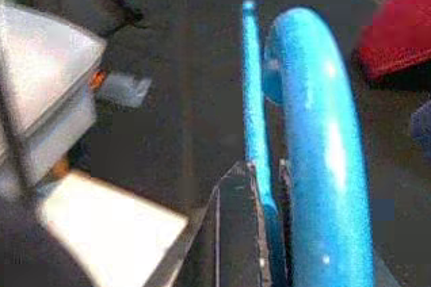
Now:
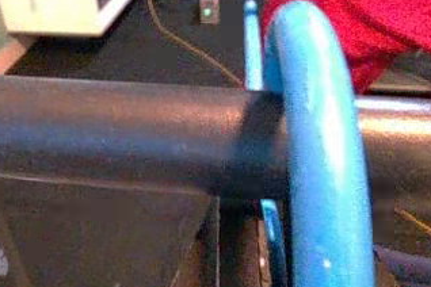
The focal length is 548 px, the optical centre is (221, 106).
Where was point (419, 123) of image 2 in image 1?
out of view
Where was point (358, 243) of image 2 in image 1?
on the gripper
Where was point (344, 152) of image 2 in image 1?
on the gripper
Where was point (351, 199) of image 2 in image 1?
on the gripper
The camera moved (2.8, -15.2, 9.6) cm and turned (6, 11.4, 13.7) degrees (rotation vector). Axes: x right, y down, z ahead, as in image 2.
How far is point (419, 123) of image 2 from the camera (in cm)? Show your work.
Match in image 1: out of view, so can't triangulate
Depth ≈ 9.0 cm
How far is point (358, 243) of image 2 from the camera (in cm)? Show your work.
Match in image 1: it moves with the camera, so can't triangulate
Depth ≈ 6.1 cm
